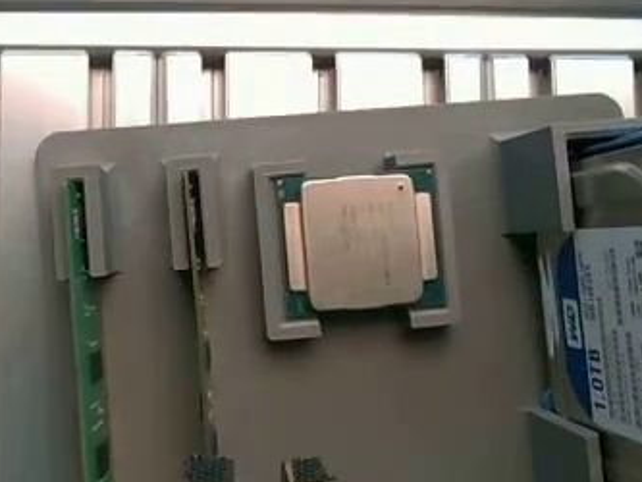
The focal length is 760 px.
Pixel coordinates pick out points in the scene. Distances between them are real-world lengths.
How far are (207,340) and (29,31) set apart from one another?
0.412ft

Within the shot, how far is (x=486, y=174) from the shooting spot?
0.905 ft

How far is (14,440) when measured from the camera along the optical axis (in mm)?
252

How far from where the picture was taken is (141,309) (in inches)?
9.97

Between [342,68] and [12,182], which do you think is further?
[342,68]

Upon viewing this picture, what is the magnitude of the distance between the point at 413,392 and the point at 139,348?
9.4 cm

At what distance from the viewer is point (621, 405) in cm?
23.0

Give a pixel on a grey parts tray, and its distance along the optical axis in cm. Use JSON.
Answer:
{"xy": [419, 390], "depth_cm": 27.0}

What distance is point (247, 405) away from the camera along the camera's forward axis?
0.26 meters

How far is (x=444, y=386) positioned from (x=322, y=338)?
4.5 centimetres

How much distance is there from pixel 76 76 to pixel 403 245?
5.03 inches

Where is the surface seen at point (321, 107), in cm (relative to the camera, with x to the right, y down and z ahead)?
(0.0, -4.9, 27.6)

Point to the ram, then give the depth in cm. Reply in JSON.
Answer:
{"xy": [199, 342], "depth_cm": 25.6}

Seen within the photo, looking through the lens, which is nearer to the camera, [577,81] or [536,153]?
[536,153]

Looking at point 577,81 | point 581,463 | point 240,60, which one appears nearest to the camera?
point 581,463

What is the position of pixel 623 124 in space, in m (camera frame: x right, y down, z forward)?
(0.093, -0.037, 0.246)

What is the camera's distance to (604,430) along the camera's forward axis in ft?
0.79

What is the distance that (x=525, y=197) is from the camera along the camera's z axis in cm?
26.0

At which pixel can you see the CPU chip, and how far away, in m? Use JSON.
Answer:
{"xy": [363, 243], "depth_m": 0.252}

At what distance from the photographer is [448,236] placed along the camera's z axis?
0.26 meters
